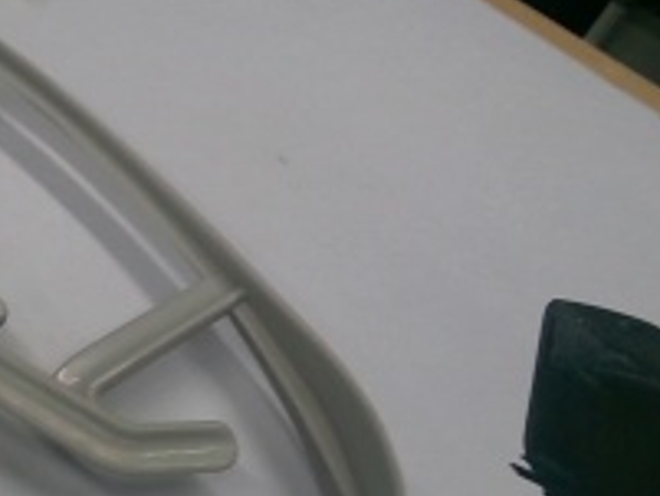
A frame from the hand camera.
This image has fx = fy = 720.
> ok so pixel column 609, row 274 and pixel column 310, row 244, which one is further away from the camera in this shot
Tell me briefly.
I'd go with pixel column 609, row 274.
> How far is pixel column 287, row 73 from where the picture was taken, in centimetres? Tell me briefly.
It's about 28.7 centimetres away.
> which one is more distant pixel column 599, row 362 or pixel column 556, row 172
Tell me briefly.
Pixel column 556, row 172 is more distant.
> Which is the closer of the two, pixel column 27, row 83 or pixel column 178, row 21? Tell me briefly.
Pixel column 27, row 83 sits closer.
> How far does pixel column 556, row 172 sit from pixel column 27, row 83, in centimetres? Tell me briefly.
Close to 21.1 centimetres.
